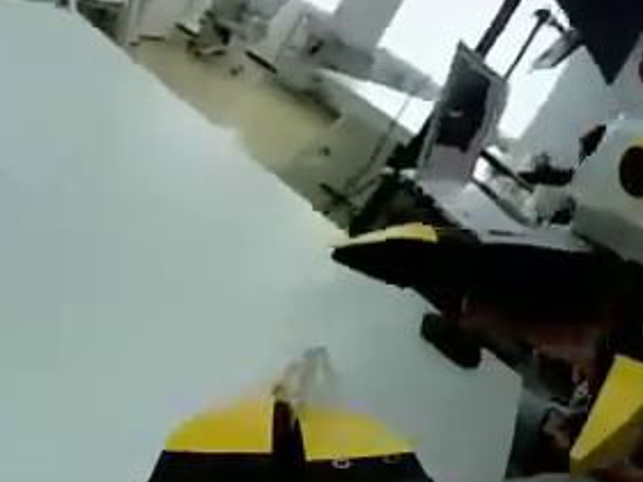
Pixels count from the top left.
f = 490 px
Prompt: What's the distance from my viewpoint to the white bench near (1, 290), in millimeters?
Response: It's about 307 millimeters away.

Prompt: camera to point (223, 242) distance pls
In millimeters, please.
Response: I'd say 547 millimeters.

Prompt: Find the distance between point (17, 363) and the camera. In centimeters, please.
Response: The depth is 27.2 centimeters.

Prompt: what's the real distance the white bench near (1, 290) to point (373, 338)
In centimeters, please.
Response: ~39.3 centimeters

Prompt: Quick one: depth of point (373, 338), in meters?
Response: 0.554 meters from the camera.

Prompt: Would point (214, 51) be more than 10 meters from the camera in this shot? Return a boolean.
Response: false

